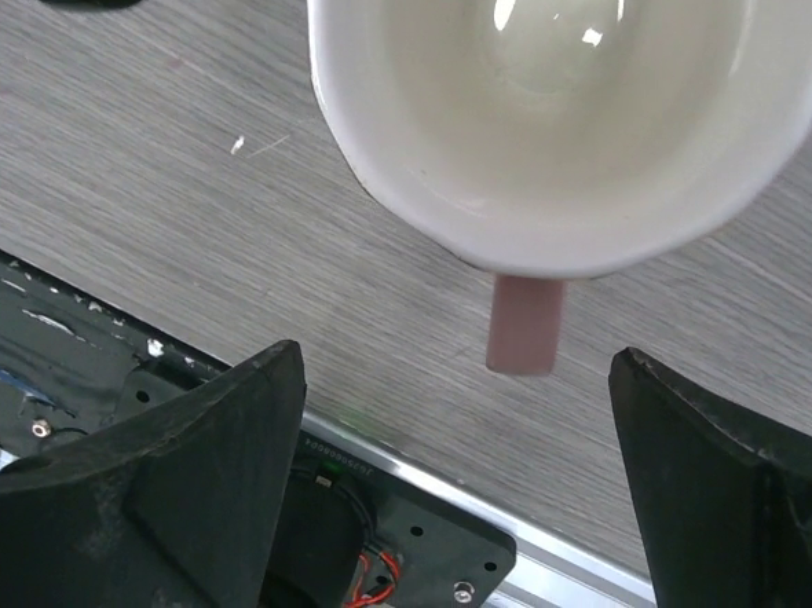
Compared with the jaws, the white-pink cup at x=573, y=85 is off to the right.
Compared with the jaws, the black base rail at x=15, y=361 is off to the left.
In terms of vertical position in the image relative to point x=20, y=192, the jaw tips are further down.
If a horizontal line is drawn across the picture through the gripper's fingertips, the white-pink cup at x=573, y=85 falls above it.
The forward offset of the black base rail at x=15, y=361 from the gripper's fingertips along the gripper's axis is 7 centimeters.
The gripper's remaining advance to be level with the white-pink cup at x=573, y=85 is 10 centimeters.
